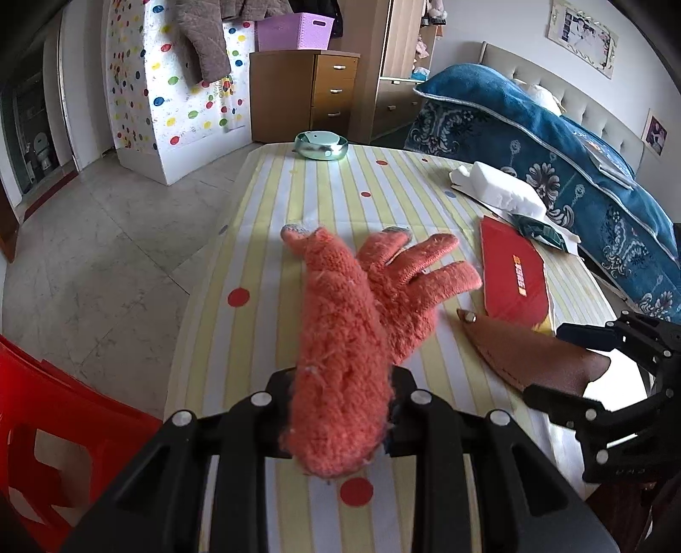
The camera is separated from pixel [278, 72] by 96.8cm.
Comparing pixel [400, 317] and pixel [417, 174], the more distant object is pixel [417, 174].
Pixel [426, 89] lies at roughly 39.1cm from the camera.
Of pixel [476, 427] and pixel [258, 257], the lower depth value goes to pixel [476, 427].
